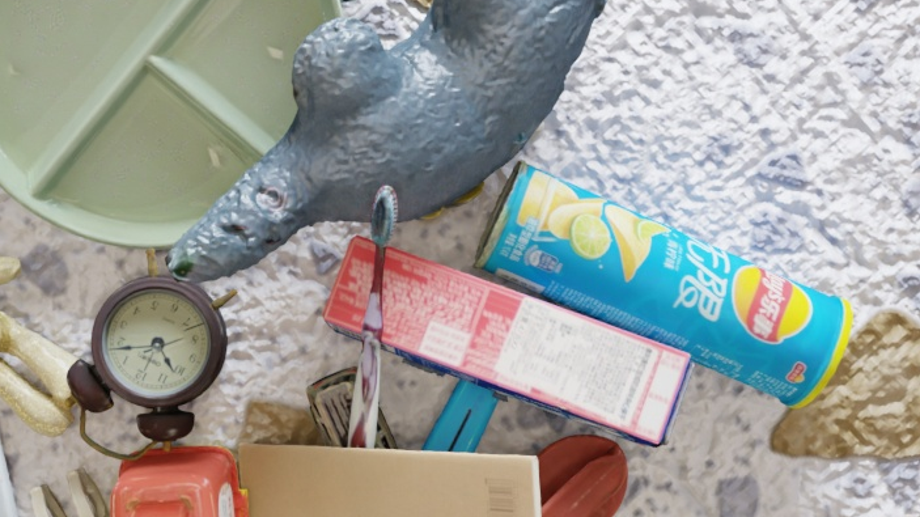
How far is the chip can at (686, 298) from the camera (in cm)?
70.6
